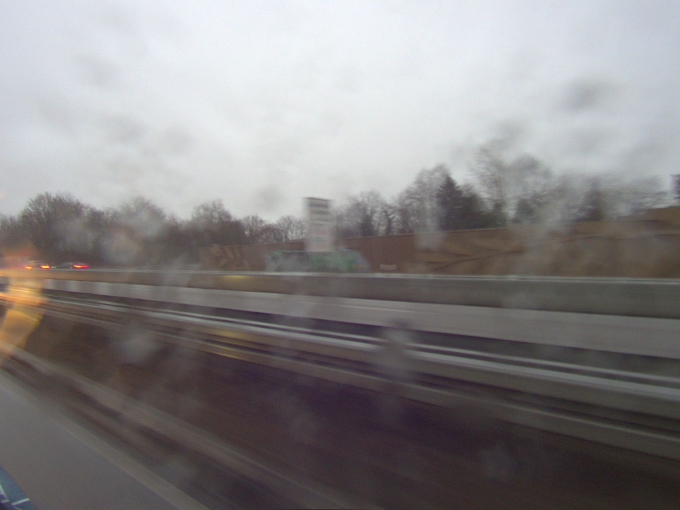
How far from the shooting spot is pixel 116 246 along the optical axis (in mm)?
71823

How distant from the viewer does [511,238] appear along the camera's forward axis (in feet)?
82.6

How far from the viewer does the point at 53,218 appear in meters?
77.0

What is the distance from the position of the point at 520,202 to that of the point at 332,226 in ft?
117

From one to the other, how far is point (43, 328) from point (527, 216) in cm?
5375

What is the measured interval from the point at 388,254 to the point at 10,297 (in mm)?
25571

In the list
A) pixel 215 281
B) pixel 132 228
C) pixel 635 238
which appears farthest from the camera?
pixel 132 228

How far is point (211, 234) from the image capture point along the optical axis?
74095mm

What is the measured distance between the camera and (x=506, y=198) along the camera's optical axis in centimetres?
5802

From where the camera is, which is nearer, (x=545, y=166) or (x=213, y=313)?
(x=213, y=313)

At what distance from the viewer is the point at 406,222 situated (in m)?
50.6

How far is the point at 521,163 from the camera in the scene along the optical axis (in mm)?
56228

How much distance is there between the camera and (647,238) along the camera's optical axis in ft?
67.0

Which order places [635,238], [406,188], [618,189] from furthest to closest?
[406,188] → [618,189] → [635,238]

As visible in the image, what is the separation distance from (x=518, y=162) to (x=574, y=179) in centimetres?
690

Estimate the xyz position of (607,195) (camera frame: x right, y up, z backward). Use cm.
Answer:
(2635, 574, -4303)

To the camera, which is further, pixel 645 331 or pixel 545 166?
pixel 545 166

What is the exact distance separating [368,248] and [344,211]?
8167mm

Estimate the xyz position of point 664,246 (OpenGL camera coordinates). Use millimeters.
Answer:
(14766, 384, -19938)

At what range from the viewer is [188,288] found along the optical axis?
4910mm

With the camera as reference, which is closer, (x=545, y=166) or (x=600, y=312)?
(x=600, y=312)

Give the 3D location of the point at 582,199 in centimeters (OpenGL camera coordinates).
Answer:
(2509, 555, -4508)

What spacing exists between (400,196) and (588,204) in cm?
1921
